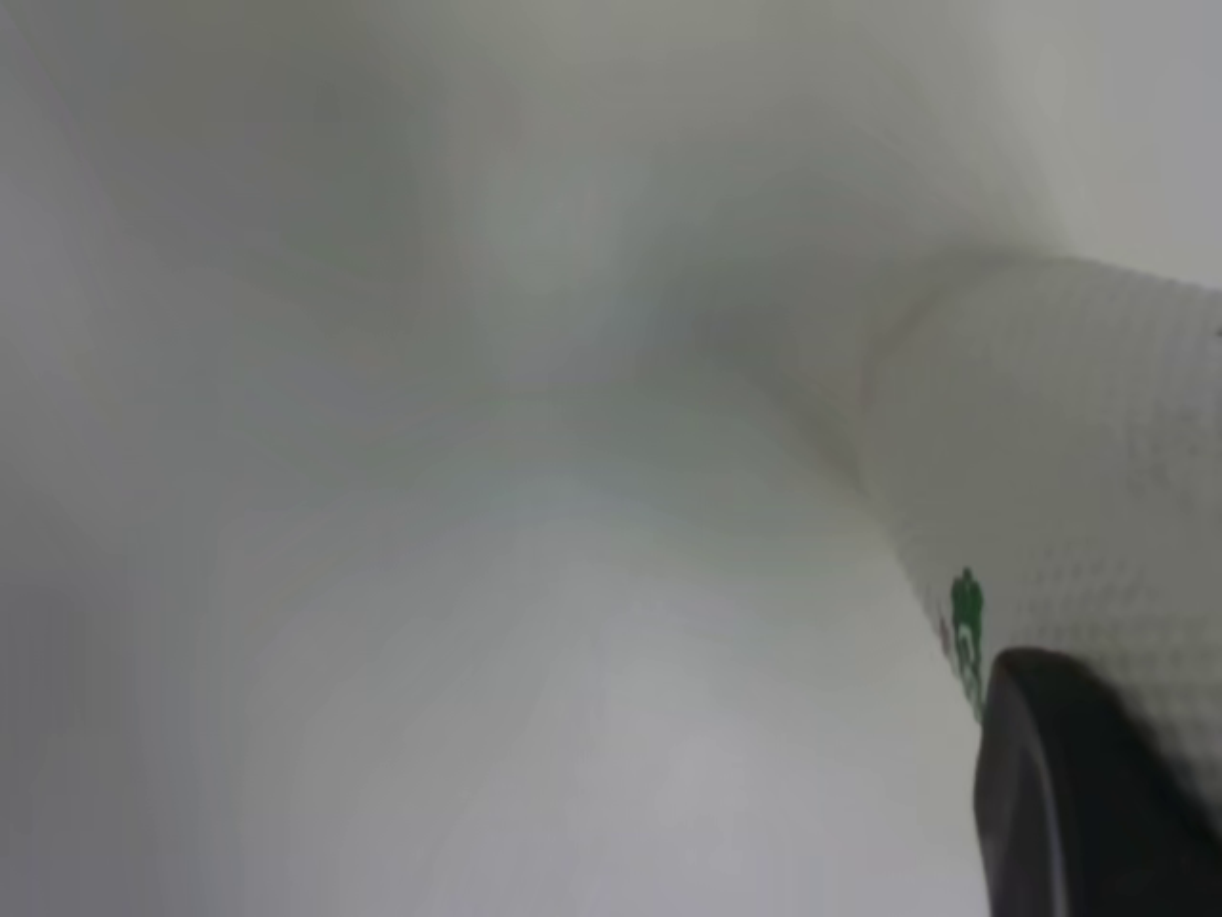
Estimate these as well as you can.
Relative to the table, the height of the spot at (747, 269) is 0.0 centimetres.
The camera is 21.3 centimetres above the table.
